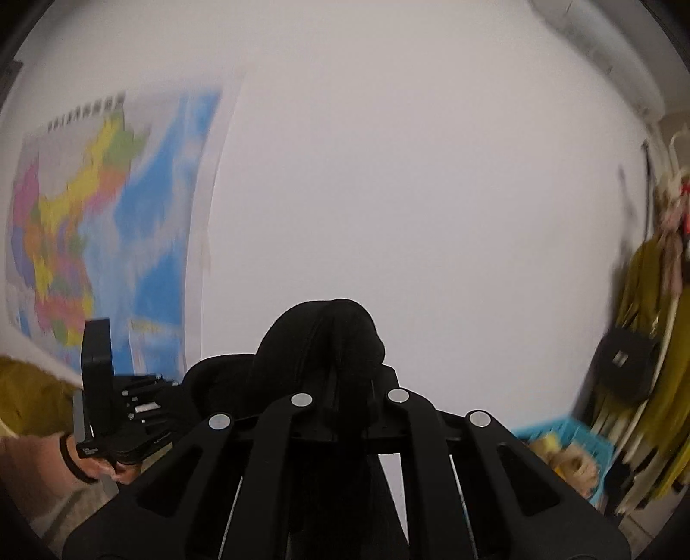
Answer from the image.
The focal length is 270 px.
what is distance of the spot at pixel (278, 409) to the camera
(in meters) 0.071 m
How far is the spot at pixel (324, 431) from me, looking through this camera in meters? 0.066 m
How far does the spot at pixel (349, 155) lie from the point of view of this shot in meters? 0.378 m
What depth does the camera see the spot at pixel (265, 182) at in meters? 0.368 m
Could you estimate how far the spot at pixel (484, 252) is from the camera in meters? 0.419 m
Would you say the spot at pixel (263, 219) is behind the spot at pixel (421, 406), depth-wise, from the camera's view? yep
How much distance lies between the spot at pixel (324, 431) and the spot at pixel (484, 252), point to point in meters? 0.442 m
